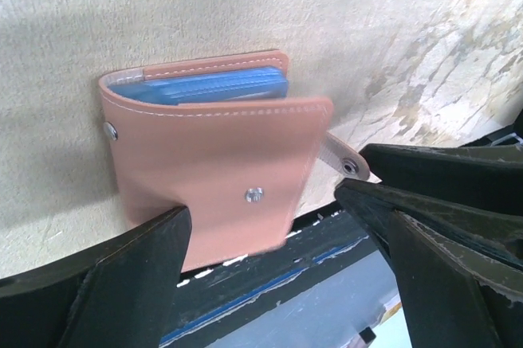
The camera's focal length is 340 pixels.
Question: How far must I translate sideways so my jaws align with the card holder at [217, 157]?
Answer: 0.026 m left.

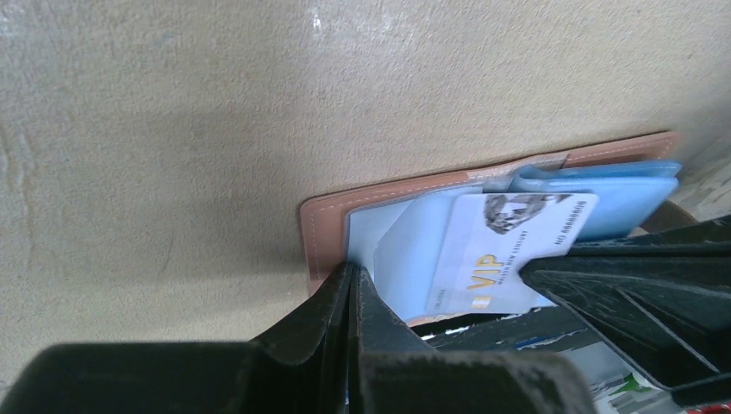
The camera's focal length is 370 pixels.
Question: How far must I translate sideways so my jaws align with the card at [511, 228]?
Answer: 0.064 m right.

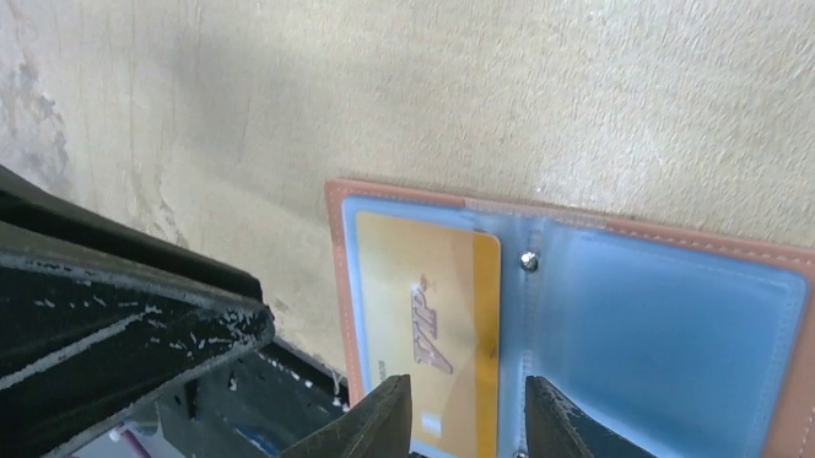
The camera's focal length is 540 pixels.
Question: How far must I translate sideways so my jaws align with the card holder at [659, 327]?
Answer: 0.049 m right.

